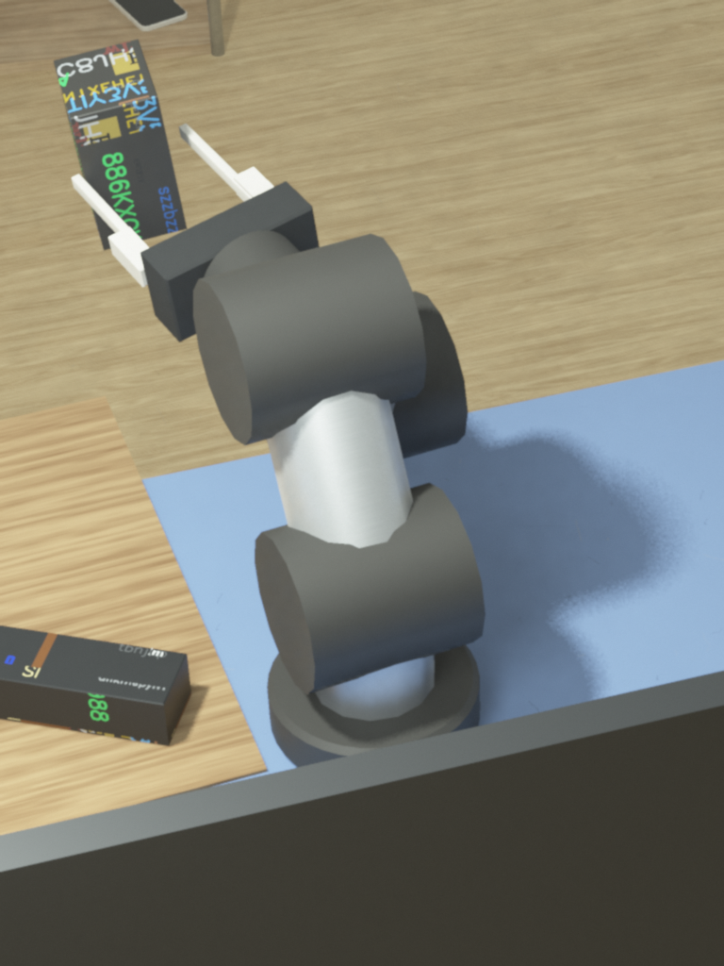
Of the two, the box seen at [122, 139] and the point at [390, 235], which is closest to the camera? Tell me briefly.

The box seen at [122, 139], it seems.

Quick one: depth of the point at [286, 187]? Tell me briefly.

It's about 1.79 m away.

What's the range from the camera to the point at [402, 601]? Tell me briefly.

About 1.55 m from the camera.

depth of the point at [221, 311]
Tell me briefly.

Approximately 1.52 m.

